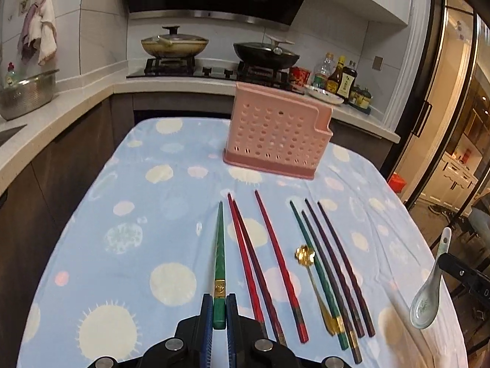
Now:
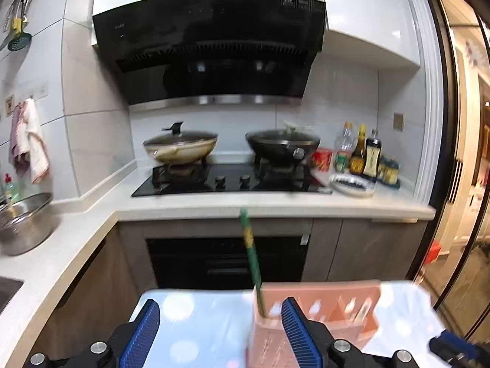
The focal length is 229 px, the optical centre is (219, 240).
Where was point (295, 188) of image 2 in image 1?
[271, 85]
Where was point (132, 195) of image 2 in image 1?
[127, 77]
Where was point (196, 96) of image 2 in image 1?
[192, 10]
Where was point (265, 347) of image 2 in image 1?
[243, 117]
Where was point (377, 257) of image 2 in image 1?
hidden
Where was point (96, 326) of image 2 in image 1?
[81, 175]
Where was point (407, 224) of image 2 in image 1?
[372, 137]
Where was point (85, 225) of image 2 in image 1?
[85, 92]
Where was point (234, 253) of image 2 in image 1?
hidden
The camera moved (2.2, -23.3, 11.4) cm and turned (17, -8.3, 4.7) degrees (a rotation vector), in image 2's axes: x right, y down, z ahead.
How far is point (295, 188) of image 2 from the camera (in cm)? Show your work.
Same point in image 1: (271, 85)
Lens distortion: too large to triangulate
Depth by eye ≈ 81.3 cm
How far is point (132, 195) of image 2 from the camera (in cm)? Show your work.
Same point in image 1: (127, 77)
Lens distortion: too large to triangulate
Depth by eye ≈ 80.4 cm
